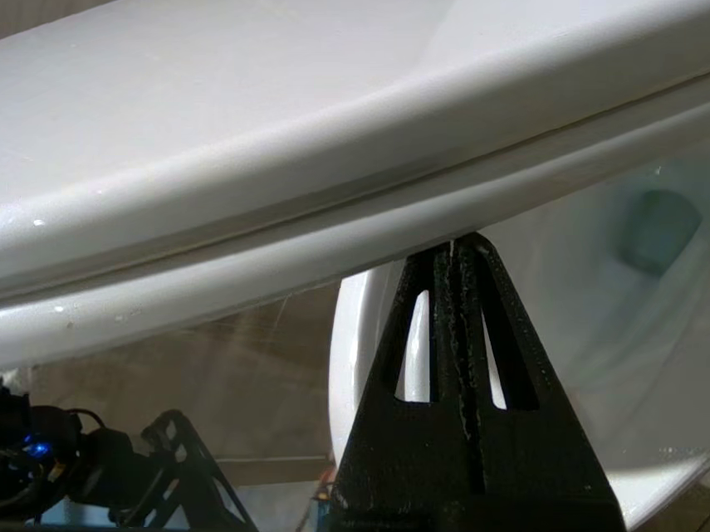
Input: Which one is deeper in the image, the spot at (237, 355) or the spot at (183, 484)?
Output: The spot at (237, 355).
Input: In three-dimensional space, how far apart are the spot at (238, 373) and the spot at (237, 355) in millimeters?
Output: 34 mm.
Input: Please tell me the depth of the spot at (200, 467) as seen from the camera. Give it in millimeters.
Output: 597 mm.
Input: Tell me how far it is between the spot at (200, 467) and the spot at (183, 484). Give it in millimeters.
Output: 23 mm.
